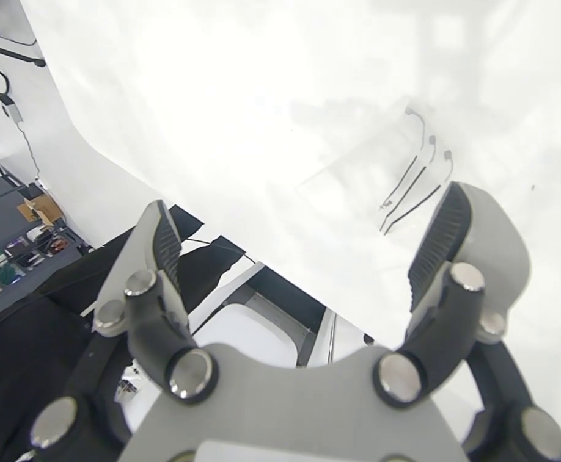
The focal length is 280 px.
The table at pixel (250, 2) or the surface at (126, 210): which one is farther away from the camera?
surface at (126, 210)
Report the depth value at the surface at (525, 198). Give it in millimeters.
154
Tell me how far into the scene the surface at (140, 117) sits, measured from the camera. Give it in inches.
12.6
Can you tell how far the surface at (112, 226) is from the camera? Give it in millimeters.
3298
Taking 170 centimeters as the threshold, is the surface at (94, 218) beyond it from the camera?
yes
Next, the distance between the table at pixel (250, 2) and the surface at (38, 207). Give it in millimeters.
5336
